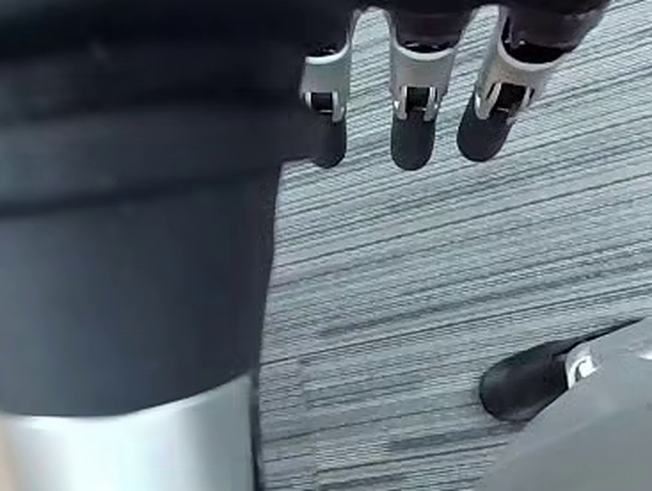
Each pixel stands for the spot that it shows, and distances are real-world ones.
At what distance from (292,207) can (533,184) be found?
0.944ft

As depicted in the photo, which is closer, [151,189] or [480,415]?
[151,189]

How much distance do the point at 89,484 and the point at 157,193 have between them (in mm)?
30

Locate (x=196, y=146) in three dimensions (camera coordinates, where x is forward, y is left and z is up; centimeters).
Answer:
(4.9, 1.2, 0.9)

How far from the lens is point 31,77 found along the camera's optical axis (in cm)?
4.4

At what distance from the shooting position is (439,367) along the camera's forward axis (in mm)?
585

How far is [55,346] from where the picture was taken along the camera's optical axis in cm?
4.9

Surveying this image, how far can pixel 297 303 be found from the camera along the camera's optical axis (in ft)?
2.137

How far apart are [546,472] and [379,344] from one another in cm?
45.2

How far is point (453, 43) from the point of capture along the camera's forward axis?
0.137 meters

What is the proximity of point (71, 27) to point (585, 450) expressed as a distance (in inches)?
6.86

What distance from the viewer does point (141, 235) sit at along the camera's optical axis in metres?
0.049

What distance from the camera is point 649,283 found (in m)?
0.544

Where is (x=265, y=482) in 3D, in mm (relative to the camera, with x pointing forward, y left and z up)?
(608, 71, -278)

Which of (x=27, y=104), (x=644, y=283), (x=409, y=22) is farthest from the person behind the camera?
(x=644, y=283)

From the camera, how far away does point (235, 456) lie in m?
0.060

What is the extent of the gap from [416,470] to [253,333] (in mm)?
564

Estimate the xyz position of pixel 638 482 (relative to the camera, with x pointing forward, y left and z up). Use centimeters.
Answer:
(13.5, -8.1, -6.2)

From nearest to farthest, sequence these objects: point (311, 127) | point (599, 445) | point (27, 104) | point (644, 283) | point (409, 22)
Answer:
point (27, 104), point (311, 127), point (409, 22), point (599, 445), point (644, 283)

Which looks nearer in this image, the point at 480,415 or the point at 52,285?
the point at 52,285

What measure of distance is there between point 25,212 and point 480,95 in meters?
0.147

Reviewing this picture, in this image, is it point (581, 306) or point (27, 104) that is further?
point (581, 306)

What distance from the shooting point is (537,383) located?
523 mm
